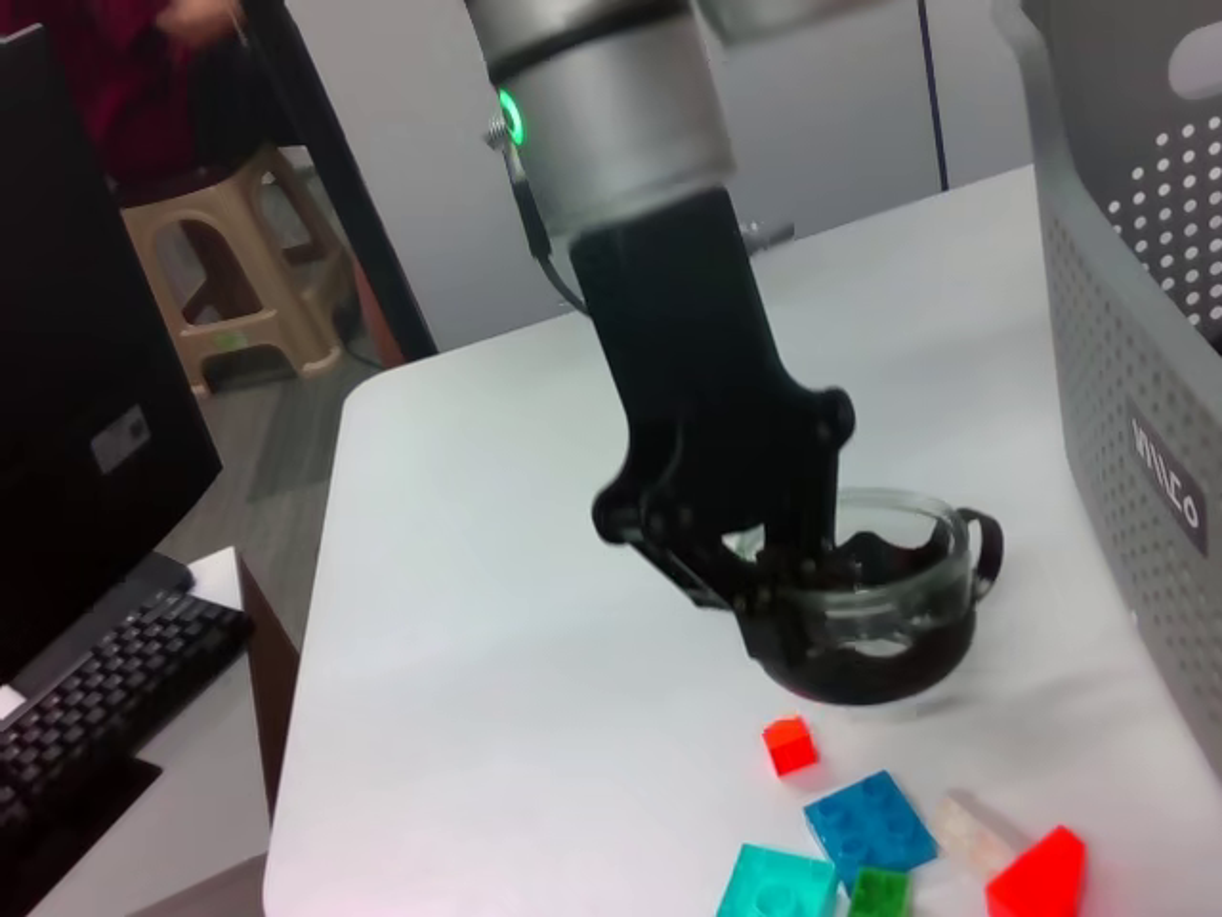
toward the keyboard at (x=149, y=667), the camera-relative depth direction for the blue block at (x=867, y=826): farther
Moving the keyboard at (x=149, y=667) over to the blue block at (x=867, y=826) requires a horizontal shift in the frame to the right.
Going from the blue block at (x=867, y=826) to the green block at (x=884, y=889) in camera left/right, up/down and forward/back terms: 0.0 centimetres to the right, 1.2 centimetres down and 2.2 centimetres back.
